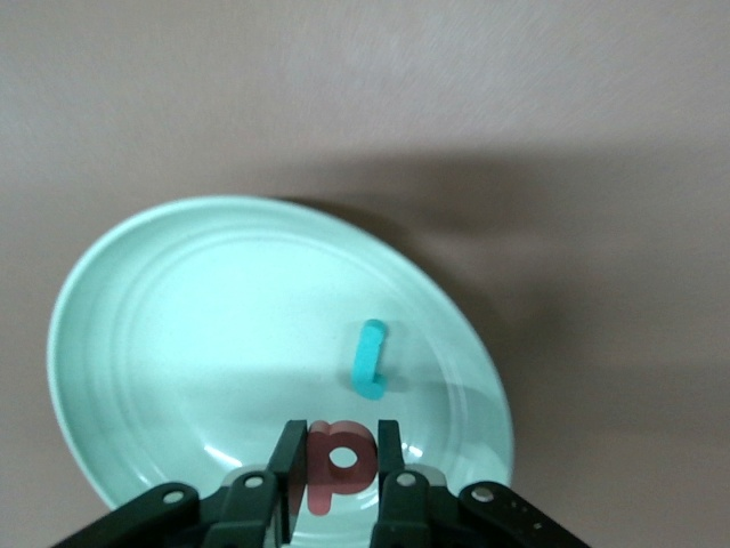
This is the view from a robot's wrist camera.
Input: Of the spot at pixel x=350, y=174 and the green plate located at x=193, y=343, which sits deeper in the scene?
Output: the green plate located at x=193, y=343
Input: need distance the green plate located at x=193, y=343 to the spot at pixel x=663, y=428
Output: 201 millimeters
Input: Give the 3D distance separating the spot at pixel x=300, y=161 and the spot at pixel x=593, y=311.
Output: 125 millimeters
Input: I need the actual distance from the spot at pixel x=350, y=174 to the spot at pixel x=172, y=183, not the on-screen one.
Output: 75 millimeters
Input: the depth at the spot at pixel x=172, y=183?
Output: 181 millimeters
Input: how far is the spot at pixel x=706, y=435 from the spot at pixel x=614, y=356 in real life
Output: 51 millimeters
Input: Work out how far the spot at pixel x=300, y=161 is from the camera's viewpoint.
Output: 168 millimeters
